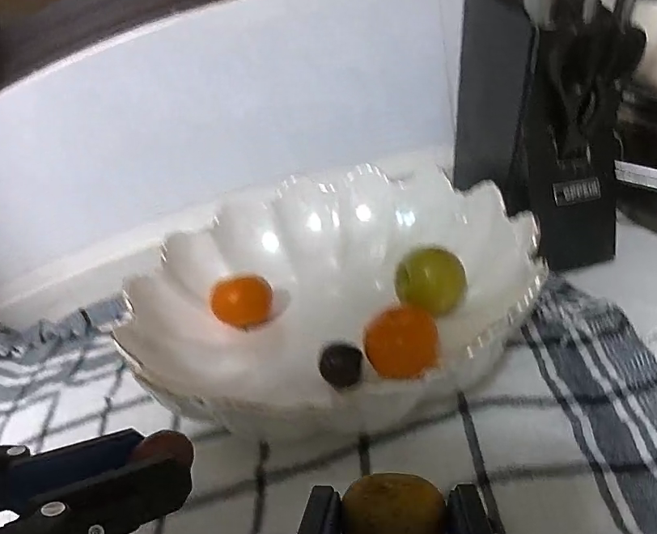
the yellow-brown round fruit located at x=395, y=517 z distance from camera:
0.103 m
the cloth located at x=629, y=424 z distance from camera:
0.229 m
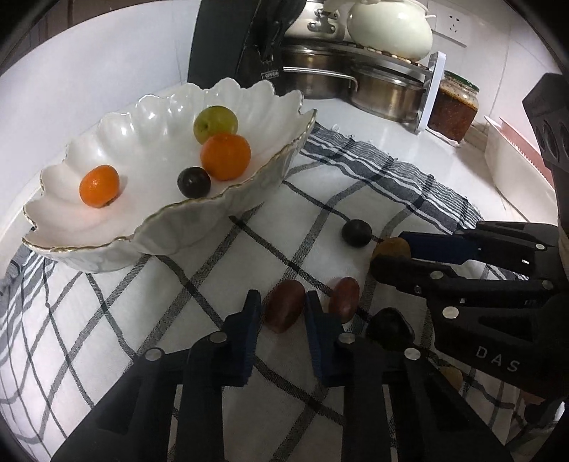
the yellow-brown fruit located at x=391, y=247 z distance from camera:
0.129 m
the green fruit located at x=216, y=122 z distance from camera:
0.189 m
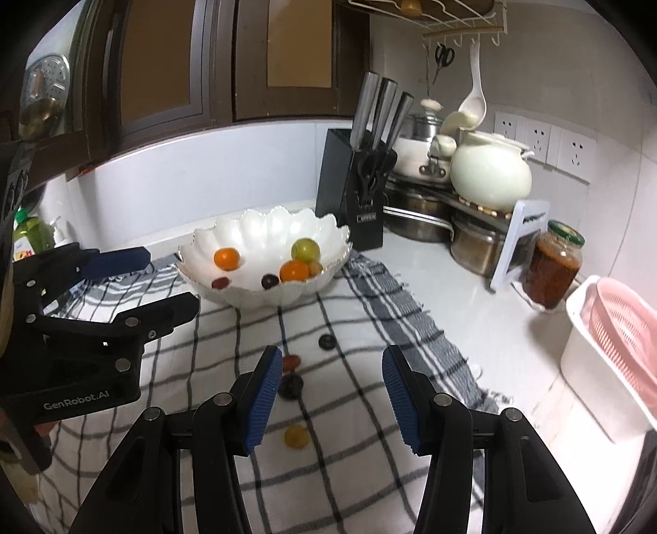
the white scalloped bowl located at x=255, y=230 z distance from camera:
0.488 m
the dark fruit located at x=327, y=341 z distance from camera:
0.291 m
